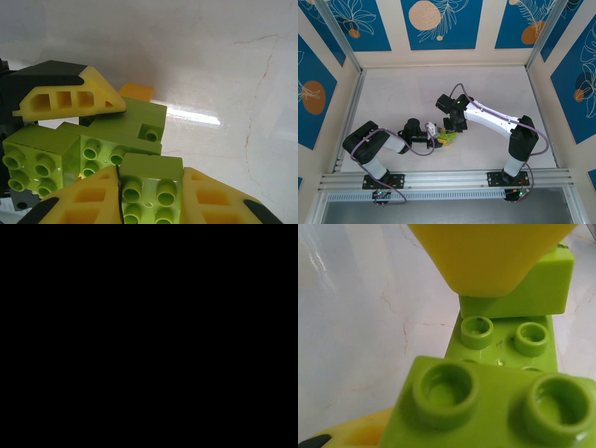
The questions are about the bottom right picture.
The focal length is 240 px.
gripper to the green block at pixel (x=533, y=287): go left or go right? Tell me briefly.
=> To grasp the green block at pixel (x=533, y=287), the jaws have to slide right.
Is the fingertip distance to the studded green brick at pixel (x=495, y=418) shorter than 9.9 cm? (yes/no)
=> Yes.
